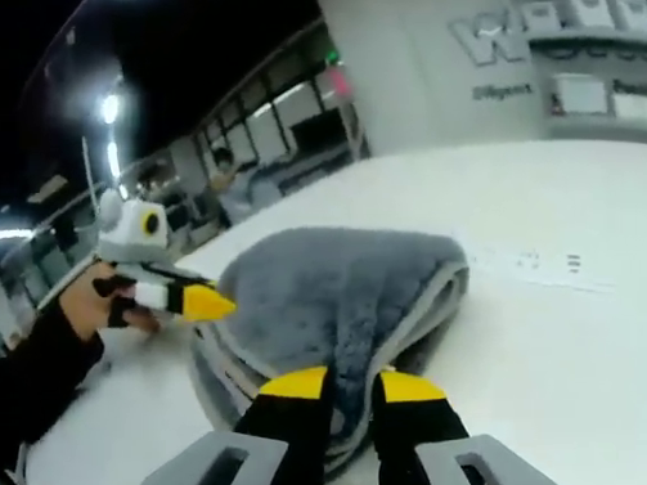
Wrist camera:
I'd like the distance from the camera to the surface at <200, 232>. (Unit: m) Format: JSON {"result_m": 3.779}
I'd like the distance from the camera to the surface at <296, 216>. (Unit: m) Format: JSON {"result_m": 0.589}
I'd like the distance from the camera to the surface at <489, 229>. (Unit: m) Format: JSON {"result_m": 0.262}
